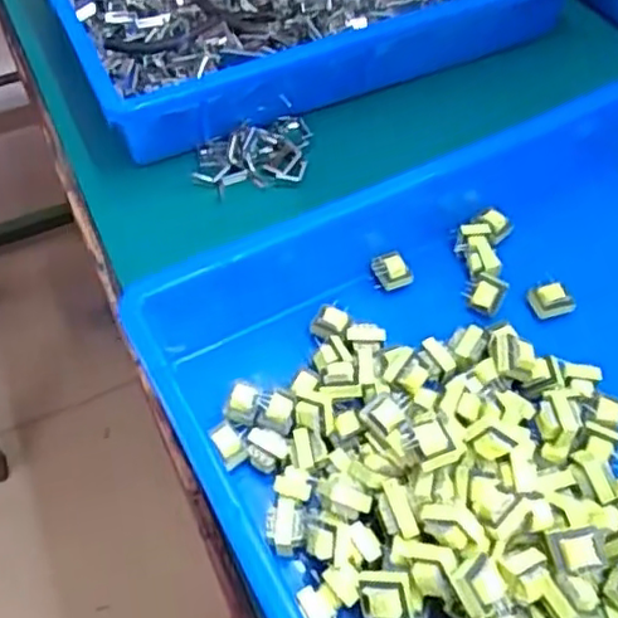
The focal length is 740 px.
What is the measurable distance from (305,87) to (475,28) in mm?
131

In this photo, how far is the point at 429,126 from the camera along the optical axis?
593mm

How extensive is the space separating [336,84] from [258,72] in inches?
2.99

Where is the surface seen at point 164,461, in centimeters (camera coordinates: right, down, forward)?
(-22.5, 23.5, 116.3)

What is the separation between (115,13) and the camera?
1.682 feet

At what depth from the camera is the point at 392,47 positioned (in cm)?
49.4

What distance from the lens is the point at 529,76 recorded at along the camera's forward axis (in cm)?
59.3

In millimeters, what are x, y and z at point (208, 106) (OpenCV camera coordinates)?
(-65, -131, 468)

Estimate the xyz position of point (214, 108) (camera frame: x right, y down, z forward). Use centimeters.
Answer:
(-6.2, -13.1, 47.3)

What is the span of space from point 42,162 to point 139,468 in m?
0.604

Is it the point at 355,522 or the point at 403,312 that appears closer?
the point at 355,522

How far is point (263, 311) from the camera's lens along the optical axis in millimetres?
409

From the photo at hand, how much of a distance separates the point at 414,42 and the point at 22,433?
0.927 metres

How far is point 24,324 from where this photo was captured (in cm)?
131.1

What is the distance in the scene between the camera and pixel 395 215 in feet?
1.381

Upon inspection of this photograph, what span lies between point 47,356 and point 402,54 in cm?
101.4

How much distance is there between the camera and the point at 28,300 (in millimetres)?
1304

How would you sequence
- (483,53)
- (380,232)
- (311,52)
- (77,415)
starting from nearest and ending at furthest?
(380,232), (311,52), (483,53), (77,415)

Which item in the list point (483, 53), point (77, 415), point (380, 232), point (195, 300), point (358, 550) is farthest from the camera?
point (77, 415)

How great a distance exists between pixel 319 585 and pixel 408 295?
175 millimetres

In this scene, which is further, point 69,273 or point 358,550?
point 69,273

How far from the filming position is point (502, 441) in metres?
0.344

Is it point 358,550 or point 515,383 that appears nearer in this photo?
point 358,550
